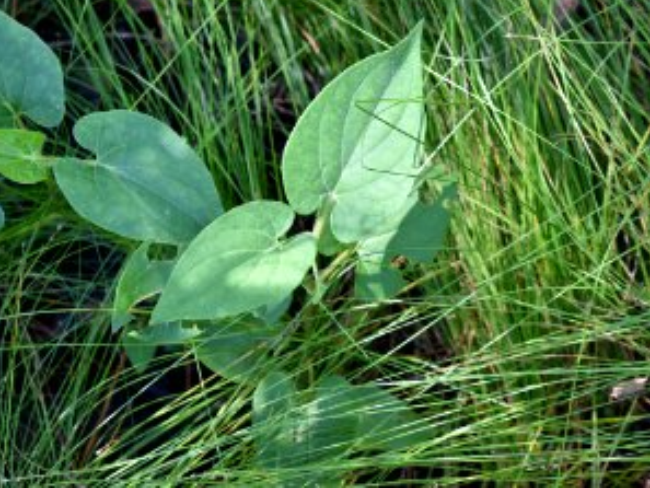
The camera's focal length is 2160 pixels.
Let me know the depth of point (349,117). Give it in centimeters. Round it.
95
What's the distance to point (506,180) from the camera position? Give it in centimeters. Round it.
106
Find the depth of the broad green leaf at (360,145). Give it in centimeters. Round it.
95
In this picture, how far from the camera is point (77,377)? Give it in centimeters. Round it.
107
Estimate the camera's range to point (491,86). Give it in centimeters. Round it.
108
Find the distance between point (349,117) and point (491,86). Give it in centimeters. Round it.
16
